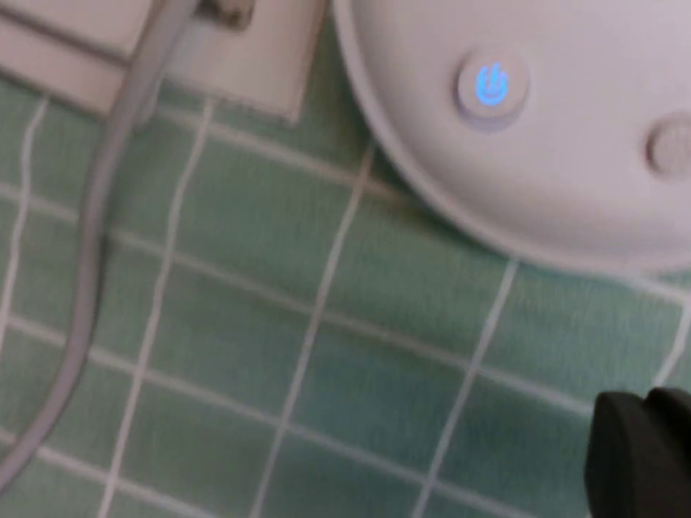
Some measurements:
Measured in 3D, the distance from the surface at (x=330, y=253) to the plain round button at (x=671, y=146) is 93 mm.
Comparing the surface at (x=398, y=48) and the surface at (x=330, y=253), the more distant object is the surface at (x=330, y=253).
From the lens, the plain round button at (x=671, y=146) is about 137 mm away.
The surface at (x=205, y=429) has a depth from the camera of 206 mm.
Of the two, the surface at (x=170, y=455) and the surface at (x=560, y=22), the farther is the surface at (x=170, y=455).
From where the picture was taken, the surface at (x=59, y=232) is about 205 mm away.
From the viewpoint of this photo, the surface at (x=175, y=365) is 205 mm away.
